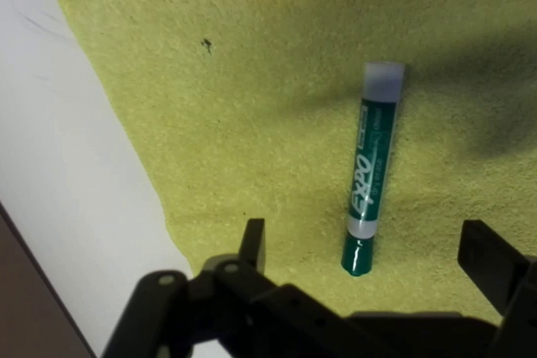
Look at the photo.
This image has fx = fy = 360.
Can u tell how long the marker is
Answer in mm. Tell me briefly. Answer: Somewhere around 123 mm.
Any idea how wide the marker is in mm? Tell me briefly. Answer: Something like 17 mm.
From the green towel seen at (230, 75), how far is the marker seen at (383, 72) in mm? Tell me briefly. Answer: Around 83 mm.
